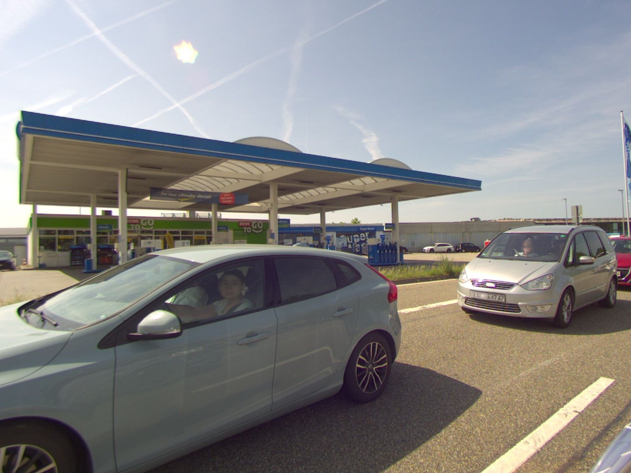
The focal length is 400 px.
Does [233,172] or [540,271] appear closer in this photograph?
[540,271]

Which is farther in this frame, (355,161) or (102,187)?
(102,187)

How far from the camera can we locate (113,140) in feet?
45.5

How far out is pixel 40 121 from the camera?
41.4 feet

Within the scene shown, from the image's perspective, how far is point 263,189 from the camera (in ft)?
84.1

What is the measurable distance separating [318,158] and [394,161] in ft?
19.2

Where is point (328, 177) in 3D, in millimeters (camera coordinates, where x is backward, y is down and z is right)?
(-22123, -3160, 723)

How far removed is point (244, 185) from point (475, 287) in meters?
19.3

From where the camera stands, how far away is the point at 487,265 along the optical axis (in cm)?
712

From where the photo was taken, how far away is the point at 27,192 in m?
24.3

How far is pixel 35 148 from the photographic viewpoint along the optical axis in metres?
14.5

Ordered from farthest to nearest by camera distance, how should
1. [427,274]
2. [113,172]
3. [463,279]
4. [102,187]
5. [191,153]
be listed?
1. [102,187]
2. [113,172]
3. [191,153]
4. [427,274]
5. [463,279]

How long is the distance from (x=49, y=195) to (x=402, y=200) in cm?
2583

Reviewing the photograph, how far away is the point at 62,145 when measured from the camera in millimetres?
14060

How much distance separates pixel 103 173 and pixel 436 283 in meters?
16.1

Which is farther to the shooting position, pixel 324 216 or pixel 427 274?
pixel 324 216

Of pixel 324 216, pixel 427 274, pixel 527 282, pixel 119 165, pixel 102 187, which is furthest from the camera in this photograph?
pixel 324 216

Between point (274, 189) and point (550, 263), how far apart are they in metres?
17.9

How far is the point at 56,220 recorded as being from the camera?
29.8m

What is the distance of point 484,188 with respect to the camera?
2792 cm

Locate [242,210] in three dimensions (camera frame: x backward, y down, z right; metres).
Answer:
(-38.15, -2.44, -6.92)

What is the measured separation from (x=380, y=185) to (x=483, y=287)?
1996 cm

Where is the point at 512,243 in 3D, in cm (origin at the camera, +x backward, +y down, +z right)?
(-871, 15, 434)
